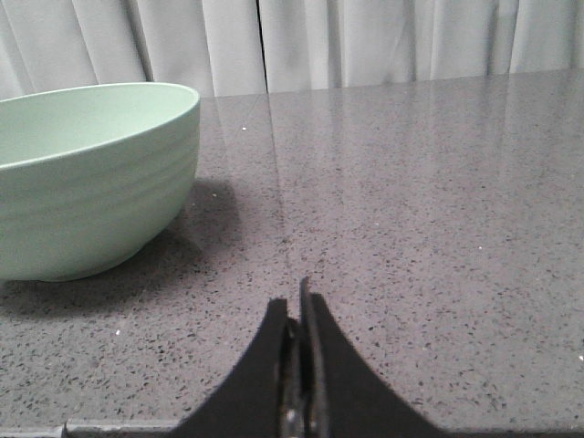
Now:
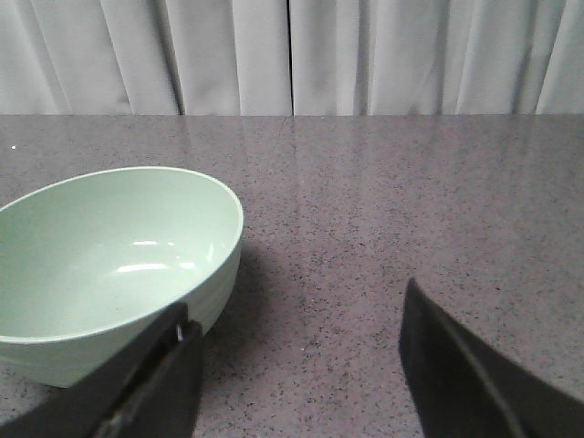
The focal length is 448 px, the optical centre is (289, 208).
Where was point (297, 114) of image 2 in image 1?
[271, 91]
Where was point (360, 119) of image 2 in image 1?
[336, 90]
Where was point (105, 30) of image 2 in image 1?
[73, 15]
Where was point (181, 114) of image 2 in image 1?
hidden
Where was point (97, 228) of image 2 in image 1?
[49, 152]
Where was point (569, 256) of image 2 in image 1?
[557, 161]
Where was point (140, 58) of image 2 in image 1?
[110, 42]
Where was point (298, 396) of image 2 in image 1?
[269, 282]
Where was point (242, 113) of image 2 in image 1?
[216, 93]
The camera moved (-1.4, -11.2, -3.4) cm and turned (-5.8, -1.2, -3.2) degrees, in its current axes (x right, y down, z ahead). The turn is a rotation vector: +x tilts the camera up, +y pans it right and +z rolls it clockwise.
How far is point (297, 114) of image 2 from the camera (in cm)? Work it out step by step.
In image 1: (271, 91)
Lens distortion: small
Corrected for the turn = (271, 91) rotated by (5.8, 1.2, 3.2) degrees = (288, 41)
Parallax in y = 41 - 114 = -73 px
Pixels from centre = 41 - 208 = -167 px
Depth = (focal length * move down - pixels from centre * move ahead) / parallax = (448 * (-11.2) - (-167) * (-3.4)) / (-73) = (-5017.6 - 567.8) / (-73) = -5585.4 / (-73) = 76.5 cm
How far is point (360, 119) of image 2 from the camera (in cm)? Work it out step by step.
In image 1: (336, 90)
Lens distortion: small
Corrected for the turn = (336, 90) rotated by (5.8, 1.2, 3.2) degrees = (355, 43)
Parallax in y = 43 - 119 = -76 px
Pixels from centre = 43 - 208 = -165 px
Depth = (focal length * move down - pixels from centre * move ahead) / parallax = (448 * (-11.2) - (-165) * (-3.4)) / (-76) = (-5017.6 - 561) / (-76) = -5578.6 / (-76) = 73.4 cm
